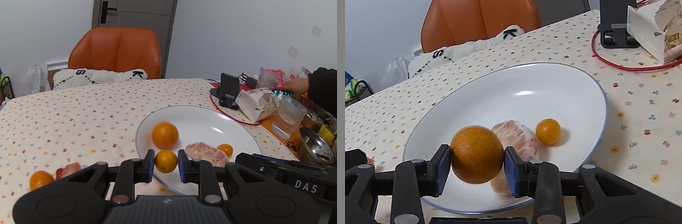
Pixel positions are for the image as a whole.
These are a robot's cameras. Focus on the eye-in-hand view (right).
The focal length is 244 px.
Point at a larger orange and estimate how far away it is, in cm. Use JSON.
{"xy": [477, 154], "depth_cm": 12.9}
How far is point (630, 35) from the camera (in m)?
0.32
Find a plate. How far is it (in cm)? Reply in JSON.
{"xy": [569, 86], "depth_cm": 25.2}
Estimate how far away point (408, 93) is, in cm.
50.0
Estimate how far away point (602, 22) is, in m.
0.35
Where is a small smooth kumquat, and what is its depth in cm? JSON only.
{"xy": [547, 131], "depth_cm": 20.9}
